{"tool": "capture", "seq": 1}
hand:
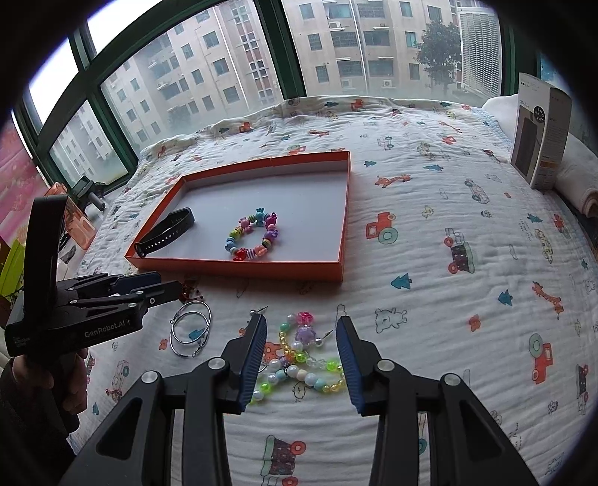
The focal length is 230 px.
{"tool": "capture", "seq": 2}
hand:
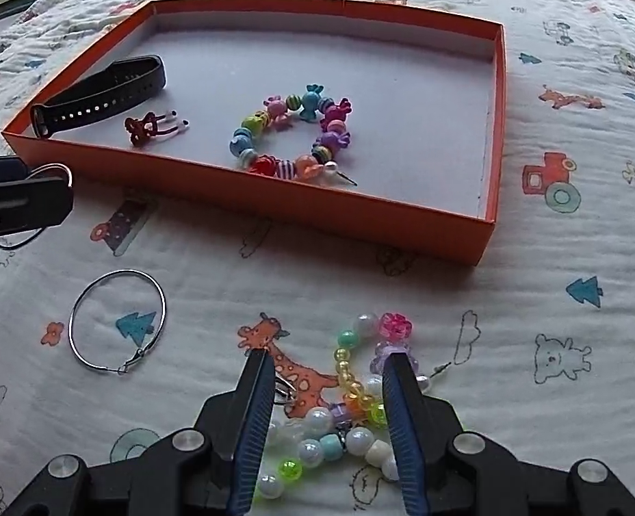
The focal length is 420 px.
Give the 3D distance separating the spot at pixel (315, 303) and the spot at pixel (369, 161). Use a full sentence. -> Measured point to point, the spot at pixel (315, 303) and the spot at pixel (369, 161) are 8.3 cm apart.
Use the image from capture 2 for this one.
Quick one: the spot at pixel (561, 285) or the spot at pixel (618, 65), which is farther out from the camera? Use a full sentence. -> Between the spot at pixel (618, 65) and the spot at pixel (561, 285), the greater distance from the camera belongs to the spot at pixel (618, 65).
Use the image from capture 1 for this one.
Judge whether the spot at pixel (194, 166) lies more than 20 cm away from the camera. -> Yep
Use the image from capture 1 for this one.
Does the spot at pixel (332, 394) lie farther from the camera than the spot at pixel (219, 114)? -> Nope
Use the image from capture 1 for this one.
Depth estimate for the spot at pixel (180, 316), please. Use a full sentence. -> From the lens, the spot at pixel (180, 316) is about 21.5 cm away.
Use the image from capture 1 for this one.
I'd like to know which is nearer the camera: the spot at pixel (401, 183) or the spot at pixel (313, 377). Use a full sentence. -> Weighing the spot at pixel (401, 183) against the spot at pixel (313, 377) for camera distance, the nearer is the spot at pixel (313, 377).
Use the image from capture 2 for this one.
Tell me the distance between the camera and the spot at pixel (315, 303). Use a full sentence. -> Along the camera's viewing axis, the spot at pixel (315, 303) is 16.7 cm out.
